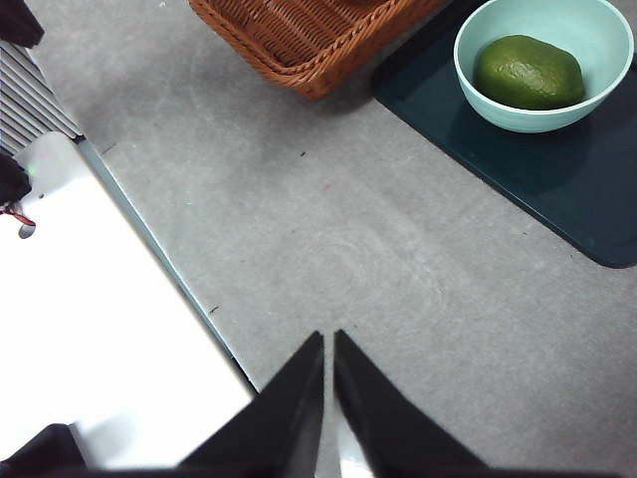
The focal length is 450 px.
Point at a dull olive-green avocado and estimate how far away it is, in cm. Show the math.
Pixel: (528, 73)
Edge pixels: (476, 65), (582, 80)
Size in the image = sqrt((582 - 476)^2 + (80 - 65)^2) = 107 px
Real size: about 7.6 cm
Distance from the camera = focal length * real size / size in the image = 450 * 7.6 / 107 = 32.0 cm
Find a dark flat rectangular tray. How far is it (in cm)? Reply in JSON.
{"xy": [557, 178], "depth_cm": 34.0}
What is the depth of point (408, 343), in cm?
32.2
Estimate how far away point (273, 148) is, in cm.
41.8
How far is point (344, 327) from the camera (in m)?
0.34
